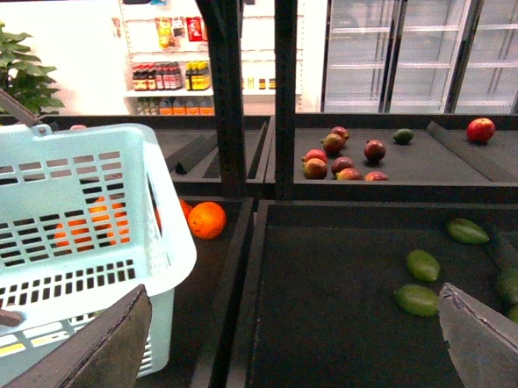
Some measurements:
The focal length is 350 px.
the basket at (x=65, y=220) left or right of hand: left
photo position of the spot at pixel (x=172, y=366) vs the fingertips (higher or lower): lower
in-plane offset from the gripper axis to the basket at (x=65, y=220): left 266 millimeters and down 169 millimeters
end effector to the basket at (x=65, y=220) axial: 321 millimeters
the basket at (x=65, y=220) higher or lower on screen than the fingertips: higher
